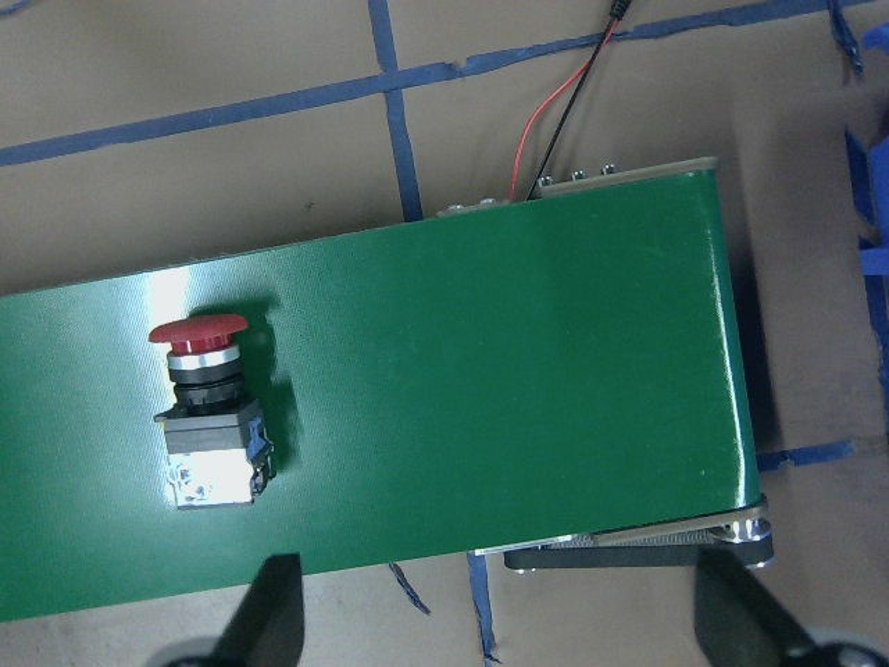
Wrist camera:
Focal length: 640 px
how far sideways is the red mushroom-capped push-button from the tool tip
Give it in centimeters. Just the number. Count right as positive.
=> -11.6
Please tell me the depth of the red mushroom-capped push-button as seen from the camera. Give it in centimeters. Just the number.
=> 26.8
